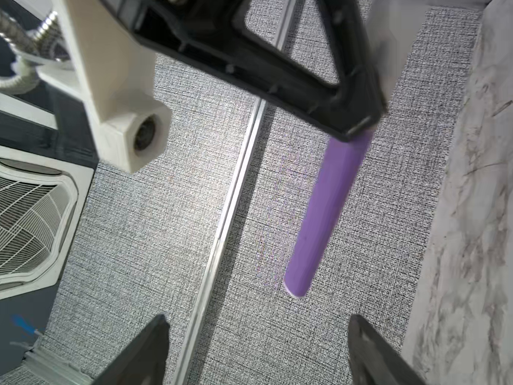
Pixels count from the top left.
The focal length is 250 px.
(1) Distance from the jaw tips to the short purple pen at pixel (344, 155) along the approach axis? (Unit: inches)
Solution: 1.0in.
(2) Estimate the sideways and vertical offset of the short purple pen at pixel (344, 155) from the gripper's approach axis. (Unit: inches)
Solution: Go 1.3in right and 2.2in up.
